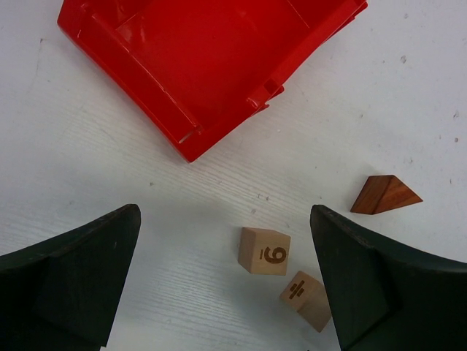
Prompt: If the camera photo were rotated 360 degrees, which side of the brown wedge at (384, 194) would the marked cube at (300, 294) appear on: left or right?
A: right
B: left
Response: B

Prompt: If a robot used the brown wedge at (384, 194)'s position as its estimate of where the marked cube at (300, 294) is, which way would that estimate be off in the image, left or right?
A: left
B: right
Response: B

